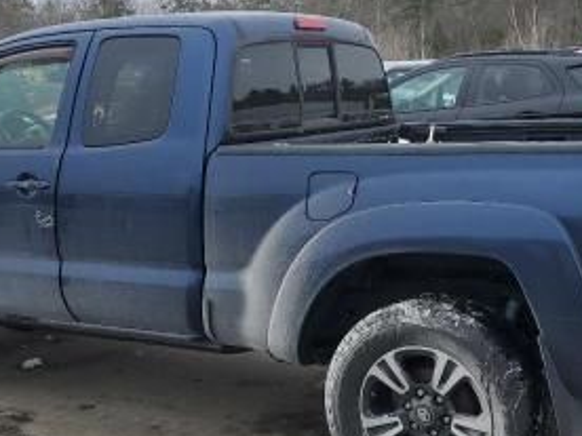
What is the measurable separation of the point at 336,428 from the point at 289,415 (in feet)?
3.68

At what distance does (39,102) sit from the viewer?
4.75 metres

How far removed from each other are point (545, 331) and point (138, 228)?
176 centimetres

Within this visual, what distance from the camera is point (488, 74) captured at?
10810 millimetres

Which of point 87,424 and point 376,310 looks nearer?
point 376,310

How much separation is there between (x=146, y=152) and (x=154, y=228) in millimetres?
316

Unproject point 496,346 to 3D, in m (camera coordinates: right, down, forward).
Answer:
(0.71, 0.45, 3.55)

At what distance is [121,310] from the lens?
14.5 ft

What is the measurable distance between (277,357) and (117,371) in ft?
6.47

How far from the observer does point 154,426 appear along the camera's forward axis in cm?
483

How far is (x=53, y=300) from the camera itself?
15.2ft

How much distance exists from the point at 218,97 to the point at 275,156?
45 centimetres

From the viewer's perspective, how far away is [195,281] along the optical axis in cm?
418

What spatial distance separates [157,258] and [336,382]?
0.98 meters

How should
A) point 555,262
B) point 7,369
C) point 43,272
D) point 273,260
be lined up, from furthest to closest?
point 7,369 → point 43,272 → point 273,260 → point 555,262

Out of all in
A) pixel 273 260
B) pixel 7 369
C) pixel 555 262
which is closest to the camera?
pixel 555 262

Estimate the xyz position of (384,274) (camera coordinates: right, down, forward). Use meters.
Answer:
(0.36, 0.22, 3.93)

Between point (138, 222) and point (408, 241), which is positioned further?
point (138, 222)

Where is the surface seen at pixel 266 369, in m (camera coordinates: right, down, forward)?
(-0.14, 0.85, 5.72)

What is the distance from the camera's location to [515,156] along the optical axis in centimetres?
347

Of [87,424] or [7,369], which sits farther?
[7,369]

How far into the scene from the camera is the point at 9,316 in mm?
4881

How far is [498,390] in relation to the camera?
3.51 m
